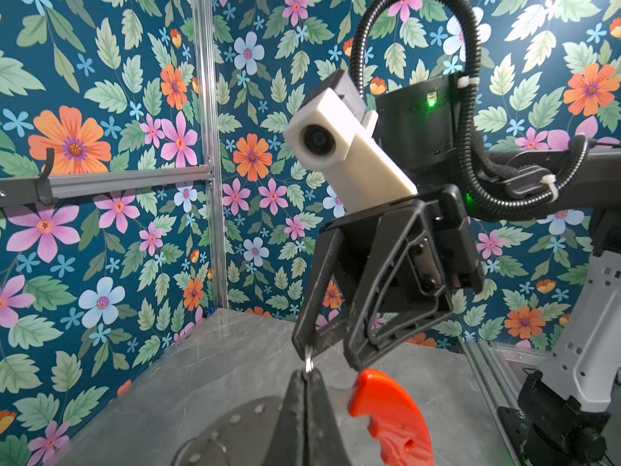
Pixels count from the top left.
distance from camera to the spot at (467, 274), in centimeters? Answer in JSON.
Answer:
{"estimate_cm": 15.1}
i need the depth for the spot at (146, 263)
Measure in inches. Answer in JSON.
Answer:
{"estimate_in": 23.1}
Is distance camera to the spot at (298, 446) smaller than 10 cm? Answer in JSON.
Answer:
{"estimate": true}
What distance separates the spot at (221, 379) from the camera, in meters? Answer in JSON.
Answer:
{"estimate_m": 0.559}
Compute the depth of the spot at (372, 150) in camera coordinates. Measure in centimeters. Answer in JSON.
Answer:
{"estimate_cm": 15.6}
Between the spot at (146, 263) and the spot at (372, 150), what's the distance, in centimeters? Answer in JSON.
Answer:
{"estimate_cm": 60.6}
